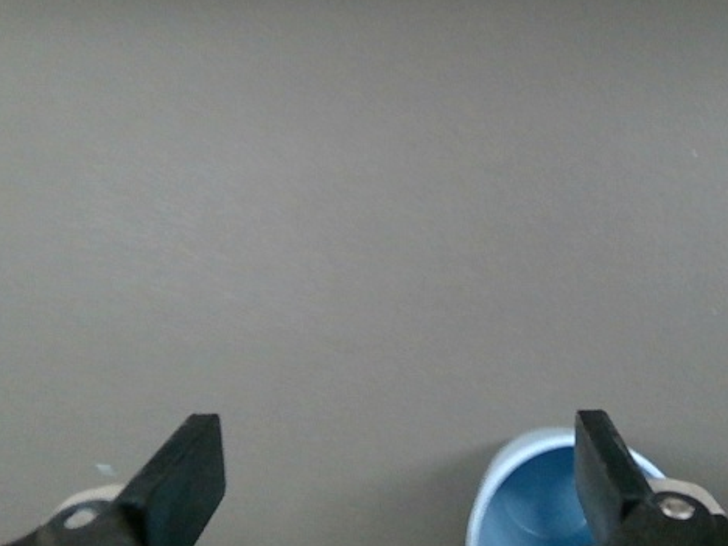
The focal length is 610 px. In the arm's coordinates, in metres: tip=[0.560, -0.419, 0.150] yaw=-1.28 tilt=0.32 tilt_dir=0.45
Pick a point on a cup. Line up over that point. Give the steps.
Cup: at (525, 529)
Spot straight below the gripper: (437, 409)
Offset right in the image ≈ 0.043 m
Offset up in the image ≈ -0.056 m
Image right, in the arm's axes = (cos(yaw), sin(yaw)) = (cos(-1.28), sin(-1.28)) = (0.287, -0.958)
Image up, in the arm's axes = (-sin(yaw), cos(yaw)) = (0.958, 0.287)
Move = offset right × image right + offset up × image up = 0.043 × (0.287, -0.958) + (-0.056) × (0.958, 0.287) = (-0.041, -0.057) m
Target = tip + move = (0.560, -0.419) + (-0.041, -0.057) = (0.519, -0.476) m
Length of the move = √((-0.041)² + (-0.057)²) = 0.070 m
Lined up already (within 0.02 m)? 0.070 ≥ 0.02, so no
